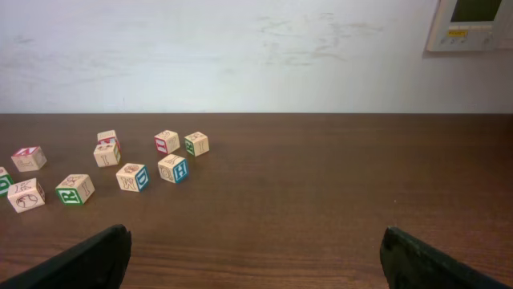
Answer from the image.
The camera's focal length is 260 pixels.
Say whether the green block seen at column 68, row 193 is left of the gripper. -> yes
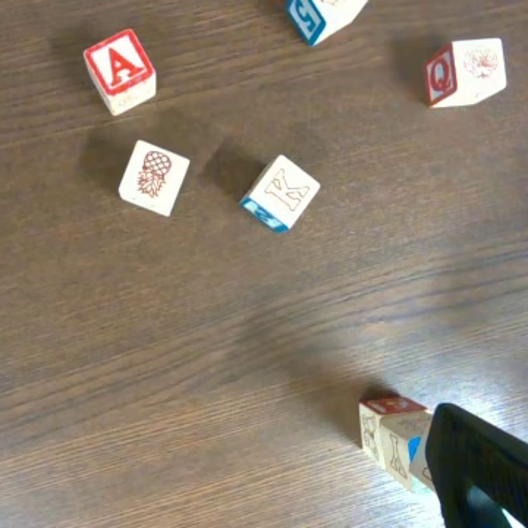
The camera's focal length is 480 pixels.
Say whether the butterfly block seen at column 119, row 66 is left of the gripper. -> yes
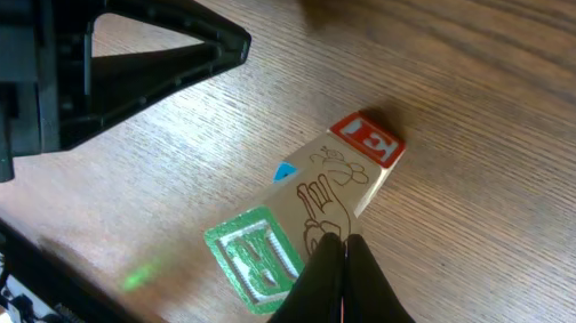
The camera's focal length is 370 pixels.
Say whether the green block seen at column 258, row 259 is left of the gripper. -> yes
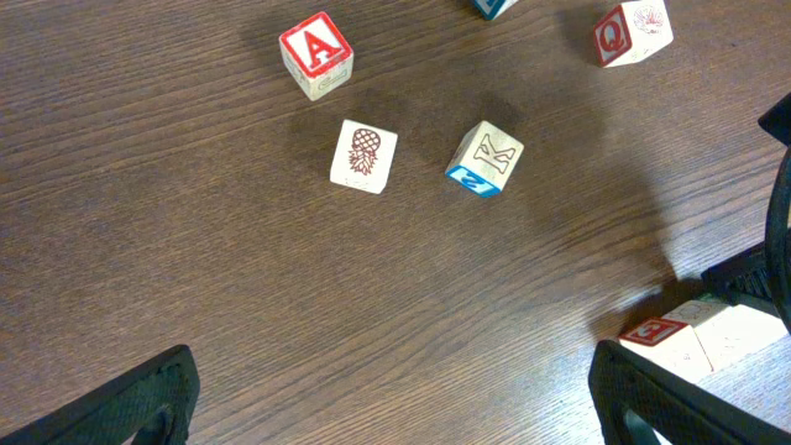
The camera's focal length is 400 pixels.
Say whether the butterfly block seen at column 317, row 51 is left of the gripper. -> yes
